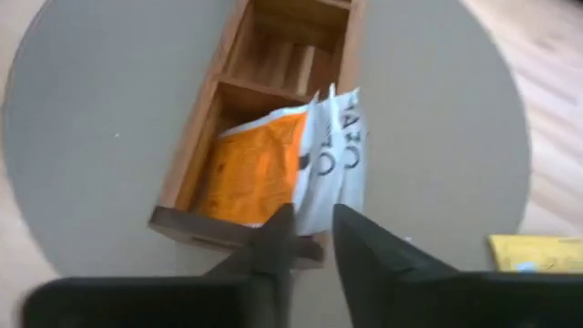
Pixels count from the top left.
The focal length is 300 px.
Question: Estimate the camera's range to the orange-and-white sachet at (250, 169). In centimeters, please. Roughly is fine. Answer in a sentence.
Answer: Looking through the camera, the orange-and-white sachet at (250, 169) is about 14 cm away.

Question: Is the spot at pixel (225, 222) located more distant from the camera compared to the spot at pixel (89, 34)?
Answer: No.

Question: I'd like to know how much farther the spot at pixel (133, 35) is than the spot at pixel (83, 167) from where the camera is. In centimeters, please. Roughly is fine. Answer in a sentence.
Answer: Along the depth axis, the spot at pixel (133, 35) lies beyond the spot at pixel (83, 167) by 4 cm.

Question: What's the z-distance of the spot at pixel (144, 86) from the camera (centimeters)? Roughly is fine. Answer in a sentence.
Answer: The distance from the camera to the spot at pixel (144, 86) is 21 cm.

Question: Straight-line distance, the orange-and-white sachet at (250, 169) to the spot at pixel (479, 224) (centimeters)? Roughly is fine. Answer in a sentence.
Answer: Taking depth into account, the orange-and-white sachet at (250, 169) and the spot at pixel (479, 224) are 17 cm apart.

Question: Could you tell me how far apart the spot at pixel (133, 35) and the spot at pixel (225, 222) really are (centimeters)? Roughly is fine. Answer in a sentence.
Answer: The 3D distance between the spot at pixel (133, 35) and the spot at pixel (225, 222) comes to 18 cm.

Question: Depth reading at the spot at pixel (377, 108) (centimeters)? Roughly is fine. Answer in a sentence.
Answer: As far as I can tell, the spot at pixel (377, 108) is 23 cm from the camera.

